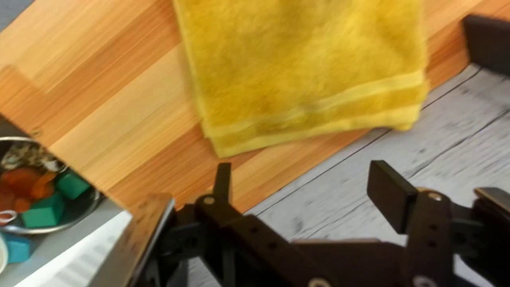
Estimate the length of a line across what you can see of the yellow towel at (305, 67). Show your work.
Physical size ~ 18.5 cm
Edges: (193, 78), (425, 57)
Size in pixels = sqrt((425 - 193)**2 + (78 - 57)**2) = 233 px
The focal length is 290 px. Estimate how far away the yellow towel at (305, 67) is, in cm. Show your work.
Depth = focal length * physical size / size in pixels = 290 * 18.5 / 233 = 23.0 cm
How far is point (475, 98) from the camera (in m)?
0.24
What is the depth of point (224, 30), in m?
0.21
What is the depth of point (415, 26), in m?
0.23
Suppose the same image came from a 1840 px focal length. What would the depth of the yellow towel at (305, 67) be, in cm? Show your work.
Depth = focal length * physical size / size in pixels = 1840 * 18.5 / 233 = 146.1 cm
